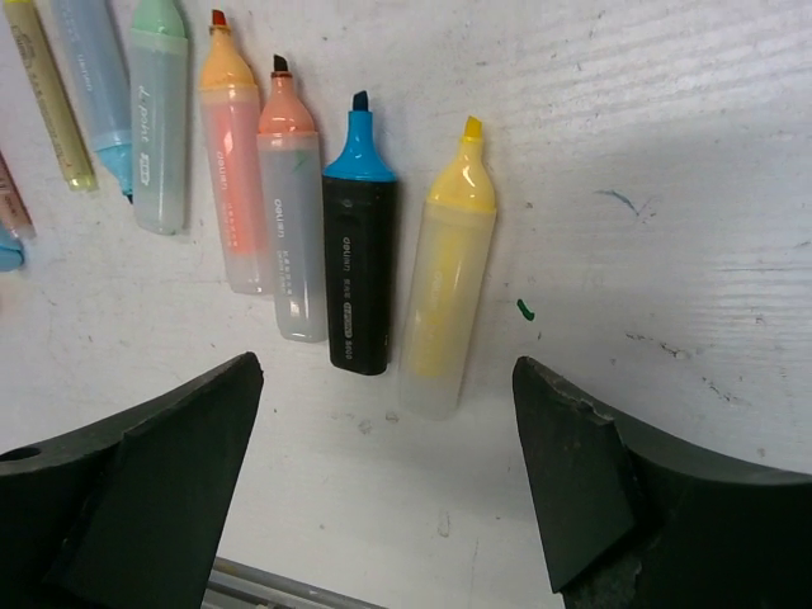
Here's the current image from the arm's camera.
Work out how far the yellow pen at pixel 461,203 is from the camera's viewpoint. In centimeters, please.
15.2
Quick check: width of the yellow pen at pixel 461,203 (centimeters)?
2.2
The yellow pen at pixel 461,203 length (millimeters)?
103
